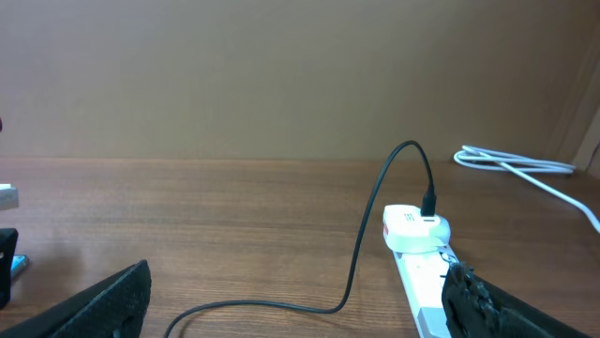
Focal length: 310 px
**Question:** How far is the phone at x=15, y=271 from my fingertips? Tell me briefly.
**Answer:** Around 41.7 cm, I'd say.

